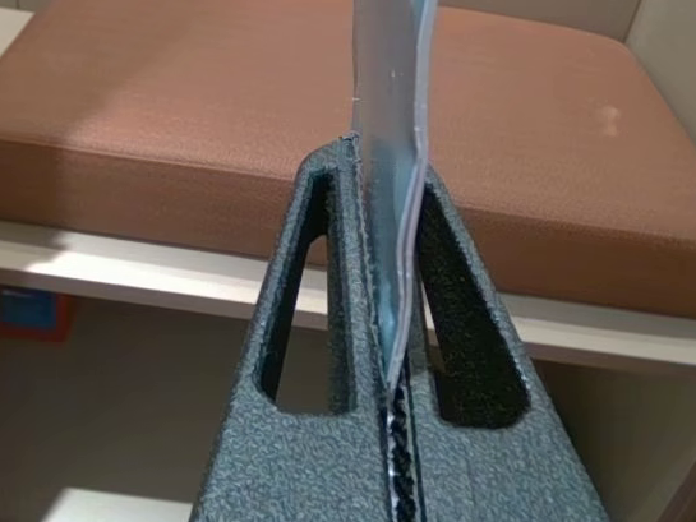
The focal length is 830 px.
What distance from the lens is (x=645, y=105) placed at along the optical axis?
2.882ft

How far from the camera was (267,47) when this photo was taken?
2.696 feet

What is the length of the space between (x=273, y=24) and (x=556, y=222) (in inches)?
14.97

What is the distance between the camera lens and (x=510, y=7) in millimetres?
1027

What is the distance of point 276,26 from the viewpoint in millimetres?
863

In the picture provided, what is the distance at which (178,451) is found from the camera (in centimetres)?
94.4

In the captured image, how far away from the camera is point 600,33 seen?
1.051 meters

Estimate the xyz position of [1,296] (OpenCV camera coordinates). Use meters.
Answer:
(-0.434, 0.045, 1.000)

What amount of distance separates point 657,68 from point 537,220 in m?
0.392

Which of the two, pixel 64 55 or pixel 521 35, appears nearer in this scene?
pixel 64 55

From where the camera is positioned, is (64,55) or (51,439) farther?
(51,439)

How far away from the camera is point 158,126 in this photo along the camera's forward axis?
666 mm

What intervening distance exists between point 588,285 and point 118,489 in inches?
21.31

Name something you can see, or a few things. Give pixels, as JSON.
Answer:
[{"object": "sign", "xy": [396, 4]}]

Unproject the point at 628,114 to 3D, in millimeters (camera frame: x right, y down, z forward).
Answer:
(285, -151, 852)

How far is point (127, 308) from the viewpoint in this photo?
110.1 cm

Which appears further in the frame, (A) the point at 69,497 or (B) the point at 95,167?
(A) the point at 69,497

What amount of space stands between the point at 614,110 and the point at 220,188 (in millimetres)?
433
